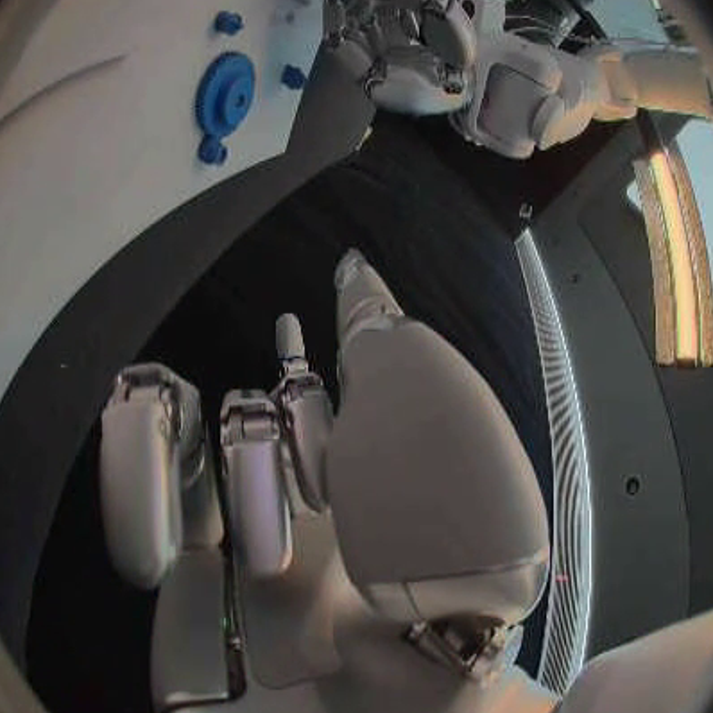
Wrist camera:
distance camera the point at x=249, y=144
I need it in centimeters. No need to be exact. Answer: Estimated at 22 centimeters.
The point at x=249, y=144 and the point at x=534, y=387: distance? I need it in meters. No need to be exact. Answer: It's about 1.67 meters.
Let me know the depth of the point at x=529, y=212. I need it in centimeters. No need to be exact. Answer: 202 centimeters.
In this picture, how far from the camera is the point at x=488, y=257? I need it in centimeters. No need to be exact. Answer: It's roughly 162 centimeters from the lens.
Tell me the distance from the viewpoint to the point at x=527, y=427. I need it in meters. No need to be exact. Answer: About 1.11 meters from the camera.
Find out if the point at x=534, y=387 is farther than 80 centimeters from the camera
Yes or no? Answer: Yes.
